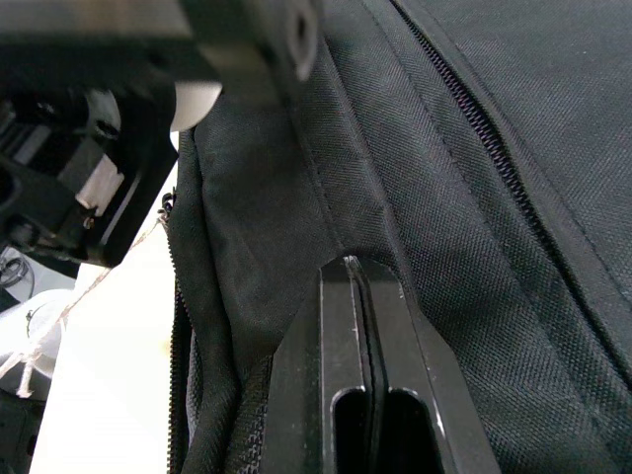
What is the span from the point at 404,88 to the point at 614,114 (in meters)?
0.06

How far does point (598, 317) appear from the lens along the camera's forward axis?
76 millimetres

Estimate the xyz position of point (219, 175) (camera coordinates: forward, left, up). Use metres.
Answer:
(0.141, 0.035, 0.021)

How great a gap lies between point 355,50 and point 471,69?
0.04 metres

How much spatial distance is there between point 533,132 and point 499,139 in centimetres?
1.2

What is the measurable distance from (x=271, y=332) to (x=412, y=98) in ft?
0.26

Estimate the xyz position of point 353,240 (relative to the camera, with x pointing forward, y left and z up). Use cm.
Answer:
(9.9, -1.0, -0.2)

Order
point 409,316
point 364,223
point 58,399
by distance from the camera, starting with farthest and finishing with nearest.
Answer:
point 58,399, point 364,223, point 409,316

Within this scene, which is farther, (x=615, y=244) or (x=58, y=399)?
(x=58, y=399)

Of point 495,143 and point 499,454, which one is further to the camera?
point 495,143

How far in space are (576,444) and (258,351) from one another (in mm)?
72

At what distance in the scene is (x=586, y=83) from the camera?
0.373ft

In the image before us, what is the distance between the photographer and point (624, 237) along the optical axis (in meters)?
0.09

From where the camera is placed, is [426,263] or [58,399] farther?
[58,399]

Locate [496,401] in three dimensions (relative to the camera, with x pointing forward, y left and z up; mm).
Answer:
(76, -36, -33)

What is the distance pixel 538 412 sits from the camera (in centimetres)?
7.3

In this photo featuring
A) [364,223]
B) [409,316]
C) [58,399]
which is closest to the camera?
[409,316]

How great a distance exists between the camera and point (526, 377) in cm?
7.7

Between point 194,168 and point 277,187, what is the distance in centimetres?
4.5

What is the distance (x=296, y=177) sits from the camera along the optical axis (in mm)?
120

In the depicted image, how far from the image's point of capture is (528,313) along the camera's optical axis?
8.2cm

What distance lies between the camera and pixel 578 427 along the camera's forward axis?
7.1cm

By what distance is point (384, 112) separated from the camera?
112mm
